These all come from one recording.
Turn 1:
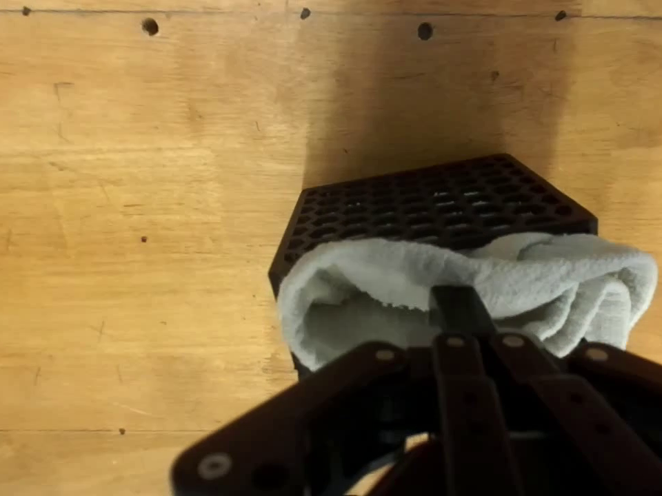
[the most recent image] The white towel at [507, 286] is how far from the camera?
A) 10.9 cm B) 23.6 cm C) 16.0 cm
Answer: C) 16.0 cm
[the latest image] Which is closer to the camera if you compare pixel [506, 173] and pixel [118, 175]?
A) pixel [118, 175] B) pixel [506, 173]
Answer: B) pixel [506, 173]
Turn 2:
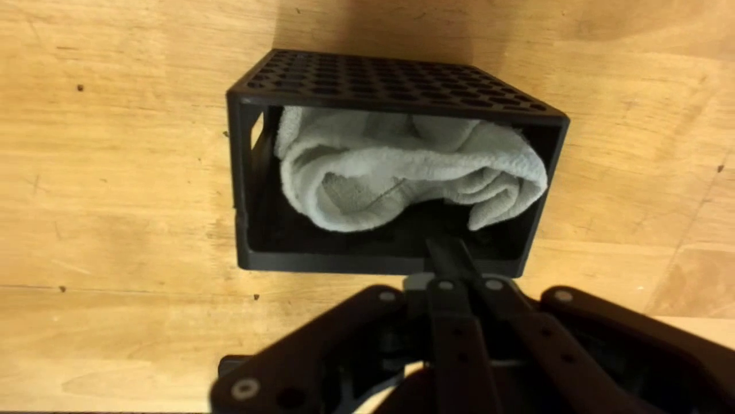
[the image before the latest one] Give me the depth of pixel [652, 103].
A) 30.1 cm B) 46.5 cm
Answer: A) 30.1 cm
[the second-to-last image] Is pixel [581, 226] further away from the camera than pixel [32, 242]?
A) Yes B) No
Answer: B) No
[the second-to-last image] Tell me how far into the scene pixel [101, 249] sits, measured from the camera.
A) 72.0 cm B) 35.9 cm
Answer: B) 35.9 cm
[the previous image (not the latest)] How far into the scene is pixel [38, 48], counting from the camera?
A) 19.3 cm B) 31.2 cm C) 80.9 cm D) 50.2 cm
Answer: B) 31.2 cm
